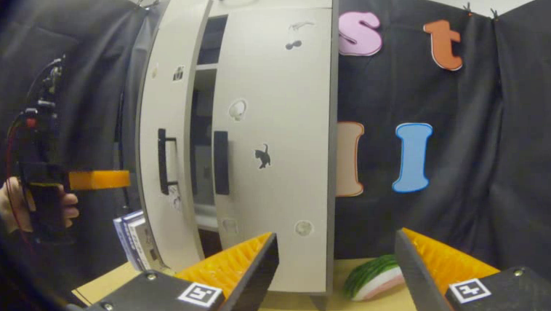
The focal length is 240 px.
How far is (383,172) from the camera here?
0.815 metres

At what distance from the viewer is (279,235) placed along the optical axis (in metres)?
0.506

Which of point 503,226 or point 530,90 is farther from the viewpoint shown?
point 503,226

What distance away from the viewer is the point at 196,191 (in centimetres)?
88.6

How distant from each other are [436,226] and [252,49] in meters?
1.032

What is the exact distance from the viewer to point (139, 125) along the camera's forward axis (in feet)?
1.740

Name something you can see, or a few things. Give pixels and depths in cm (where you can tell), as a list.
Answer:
- books (133, 238)
- pale cabinet (275, 89): 48.4 cm
- watermelon slice (373, 278): 59.0 cm

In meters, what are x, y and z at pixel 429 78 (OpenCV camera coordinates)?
(0.603, -0.351, 0.728)

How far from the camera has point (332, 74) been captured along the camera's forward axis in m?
0.457

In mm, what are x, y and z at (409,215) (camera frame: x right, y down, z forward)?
(538, 297, 820)

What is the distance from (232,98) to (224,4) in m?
0.322

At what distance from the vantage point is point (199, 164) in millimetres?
872

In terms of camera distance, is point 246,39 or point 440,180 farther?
point 440,180

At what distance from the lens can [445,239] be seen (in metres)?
0.796

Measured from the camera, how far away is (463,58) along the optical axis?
0.682 meters

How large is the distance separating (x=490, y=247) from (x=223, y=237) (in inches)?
44.40

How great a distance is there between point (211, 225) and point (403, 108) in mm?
798
